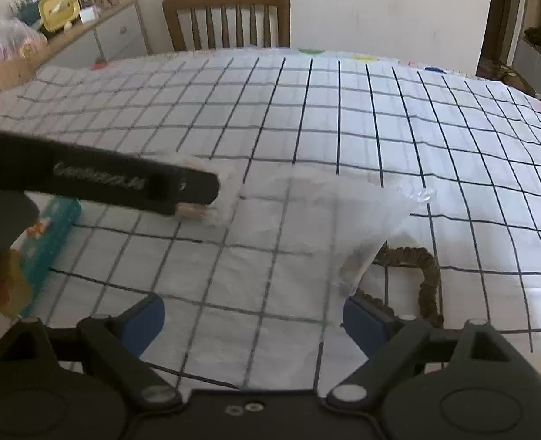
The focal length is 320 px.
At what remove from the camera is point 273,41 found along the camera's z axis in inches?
37.04

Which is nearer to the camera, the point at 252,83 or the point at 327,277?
the point at 327,277

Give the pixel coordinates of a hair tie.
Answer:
(419,276)

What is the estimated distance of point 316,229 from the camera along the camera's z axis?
0.759 feet

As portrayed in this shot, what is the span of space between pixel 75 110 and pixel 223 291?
1.215 ft

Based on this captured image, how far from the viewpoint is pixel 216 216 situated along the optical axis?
0.801ft

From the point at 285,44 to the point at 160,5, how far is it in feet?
1.663

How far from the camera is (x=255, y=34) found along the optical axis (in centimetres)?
93.3

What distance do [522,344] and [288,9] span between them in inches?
37.35

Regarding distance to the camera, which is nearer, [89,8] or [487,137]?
[487,137]

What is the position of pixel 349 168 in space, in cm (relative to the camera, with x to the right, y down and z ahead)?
(6.7, -4.4, 27.0)

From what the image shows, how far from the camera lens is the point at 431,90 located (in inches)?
14.08

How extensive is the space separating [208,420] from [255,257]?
0.170 meters

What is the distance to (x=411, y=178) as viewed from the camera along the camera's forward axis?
260 mm

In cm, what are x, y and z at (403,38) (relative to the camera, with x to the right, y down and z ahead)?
(47.8, -64.1, 95.8)

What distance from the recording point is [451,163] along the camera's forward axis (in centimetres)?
27.1

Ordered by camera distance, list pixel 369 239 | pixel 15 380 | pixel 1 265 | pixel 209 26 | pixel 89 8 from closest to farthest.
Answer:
1. pixel 15 380
2. pixel 1 265
3. pixel 369 239
4. pixel 89 8
5. pixel 209 26

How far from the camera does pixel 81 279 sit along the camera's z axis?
212 millimetres
